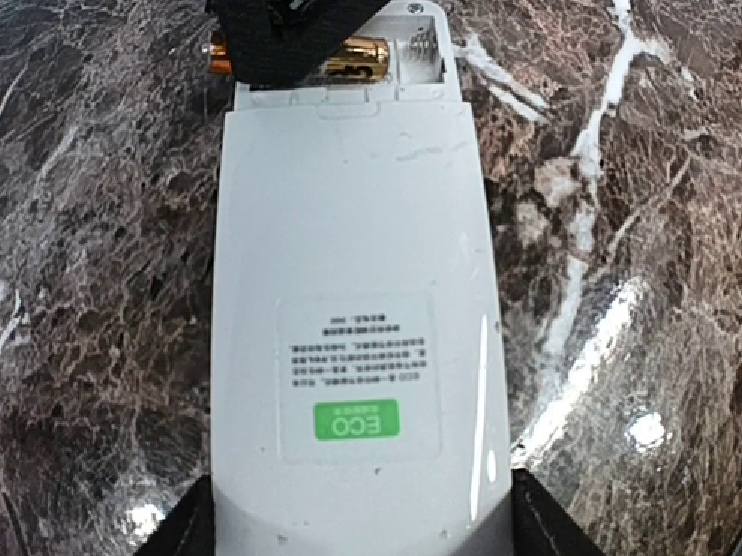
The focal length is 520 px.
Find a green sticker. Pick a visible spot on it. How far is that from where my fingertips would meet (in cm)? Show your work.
Where the fingertips would meet: at (364, 500), depth ≈ 9.2 cm
Green sticker: at (354, 420), depth ≈ 8.6 cm
Ahead = object depth − fingertip depth = 8.6 − 9.2 = -0.6 cm
Right of the fingertips ≈ -0.2 cm
Down from the fingertips ≈ -2.1 cm
Straight-line distance = √(ahead² + right² + down²) = √((-0.6)² + (-0.2)² + (-2.1)²) = 2.2 cm
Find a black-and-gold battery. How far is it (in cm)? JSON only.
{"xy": [360, 60], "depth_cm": 11.7}
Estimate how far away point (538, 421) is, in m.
0.102
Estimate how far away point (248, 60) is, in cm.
10.4
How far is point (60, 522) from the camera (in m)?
0.093
